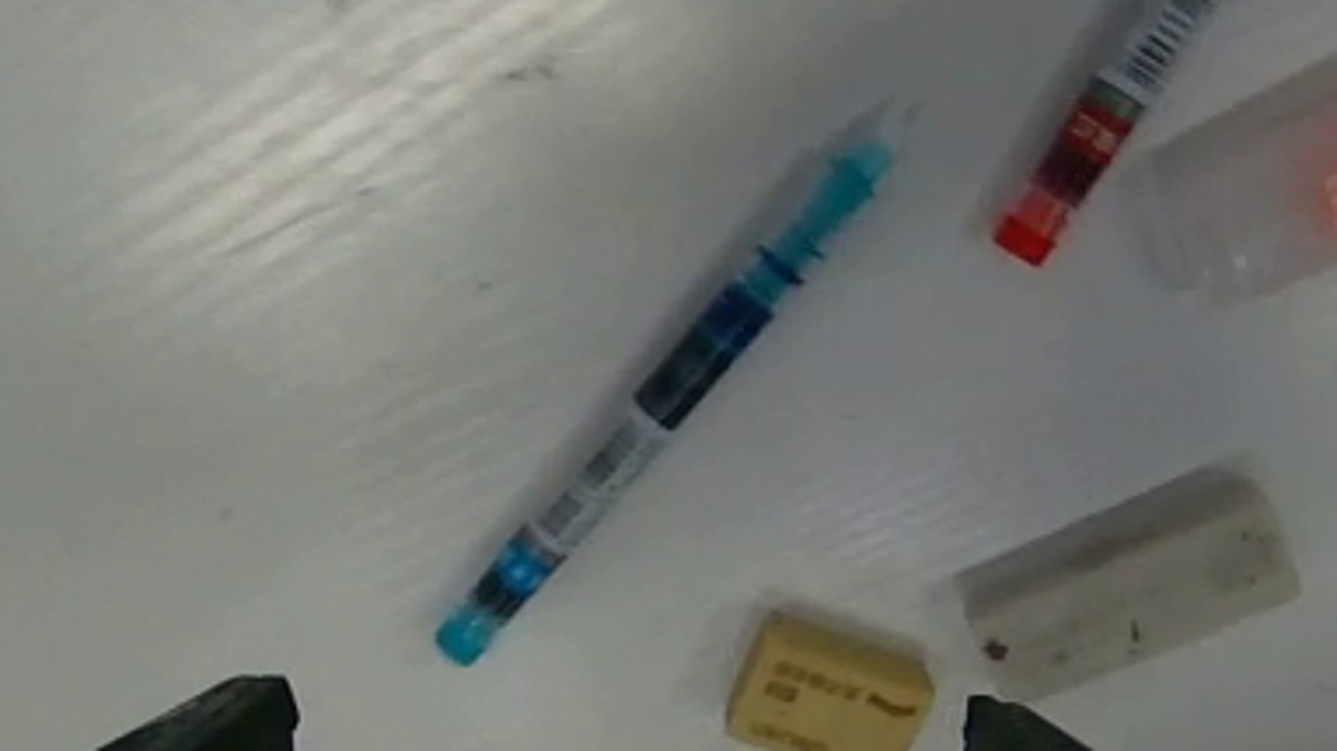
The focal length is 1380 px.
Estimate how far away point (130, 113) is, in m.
0.219
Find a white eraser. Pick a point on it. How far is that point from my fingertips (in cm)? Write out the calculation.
Where the fingertips would meet: at (617, 721), depth ≈ 14.9 cm
White eraser: at (1174, 564), depth ≈ 23.3 cm
Ahead = object depth − fingertip depth = 23.3 − 14.9 = 8.4 cm
Right of the fingertips ≈ 9.1 cm
Down from the fingertips ≈ -1.7 cm
Straight-line distance = √(ahead² + right² + down²) = √(8.4² + 9.1² + (-1.7)²) = 12.5 cm
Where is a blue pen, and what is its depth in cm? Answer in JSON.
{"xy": [857, 169], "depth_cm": 21.3}
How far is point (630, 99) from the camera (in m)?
0.214
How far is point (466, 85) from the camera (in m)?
0.215
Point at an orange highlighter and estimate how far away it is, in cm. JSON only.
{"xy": [1275, 197], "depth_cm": 21.2}
